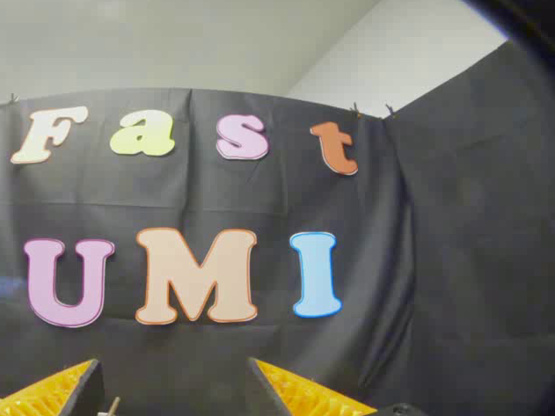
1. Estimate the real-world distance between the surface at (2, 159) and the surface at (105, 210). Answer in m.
Looks like 0.586 meters.
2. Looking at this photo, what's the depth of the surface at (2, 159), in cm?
Depth: 74.8 centimeters.
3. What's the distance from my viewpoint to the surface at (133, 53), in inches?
Roughly 71.4 inches from the viewpoint.
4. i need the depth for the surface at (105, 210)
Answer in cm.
Roughly 80.1 centimeters from the viewpoint.
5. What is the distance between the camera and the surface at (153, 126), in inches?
Maybe 40.0 inches.
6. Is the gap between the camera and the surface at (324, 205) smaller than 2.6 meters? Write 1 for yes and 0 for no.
1
